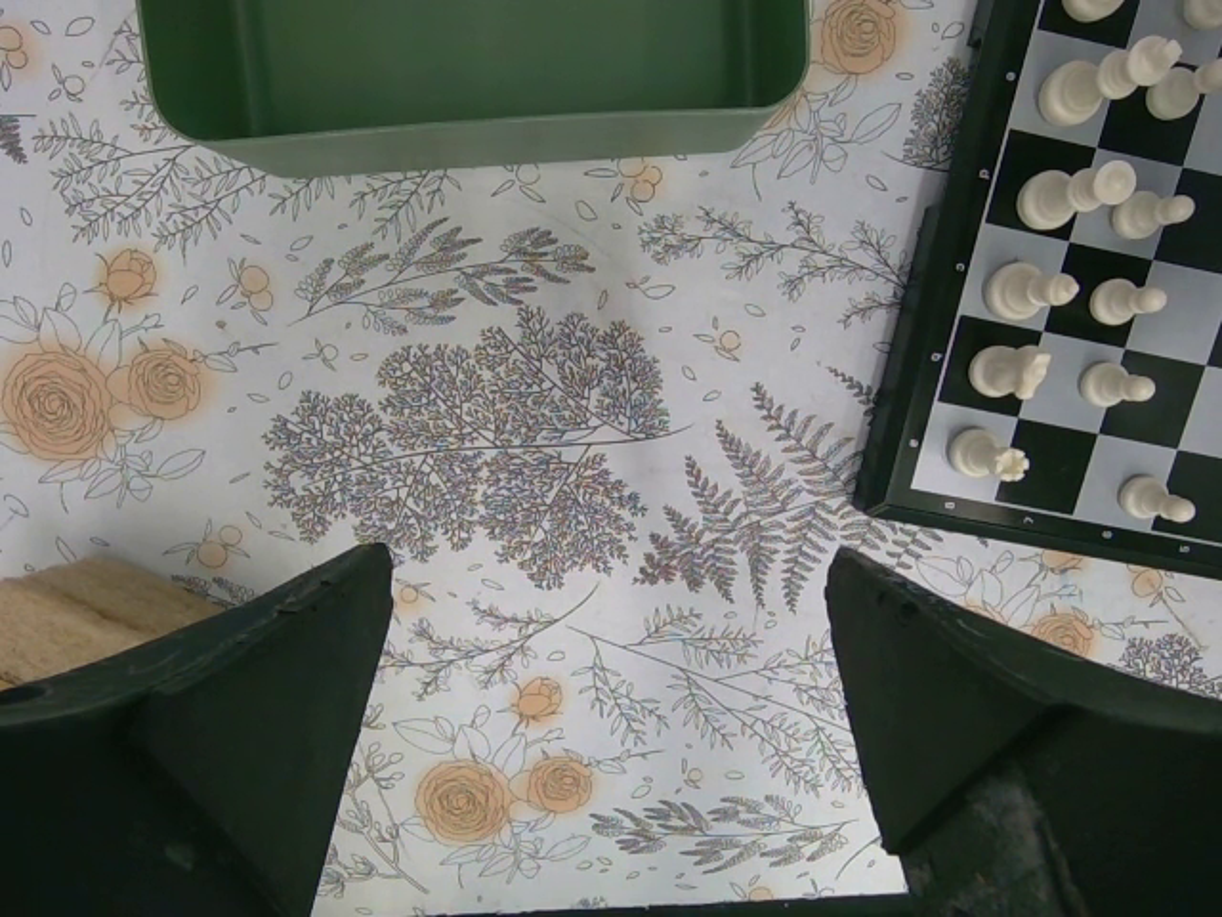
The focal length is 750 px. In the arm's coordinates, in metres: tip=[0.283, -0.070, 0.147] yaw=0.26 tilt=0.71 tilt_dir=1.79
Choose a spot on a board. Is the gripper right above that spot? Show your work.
Board: pixel (911, 383)
Where the gripper would land: (594, 459)
Gap right in the picture ~ 0.113 m
Gap up in the picture ~ 0.031 m
Picture right, in the arm's axes = (cos(yaw), sin(yaw)) = (cos(0.26), sin(0.26)) = (0.966, 0.257)
Picture up, in the arm's axes = (-sin(yaw), cos(yaw)) = (-0.257, 0.966)
Move = gap right * picture right + gap up * picture up = 0.113 * (0.966, 0.257) + 0.031 * (-0.257, 0.966) = (0.101, 0.059) m
New position = tip + move = (0.283, -0.070) + (0.101, 0.059) = (0.384, -0.011) m
Length of the move = sqrt(0.101**2 + 0.059**2) = 0.117 m
Lined up (within 0.02 m)? 0.117 >= 0.02, so no
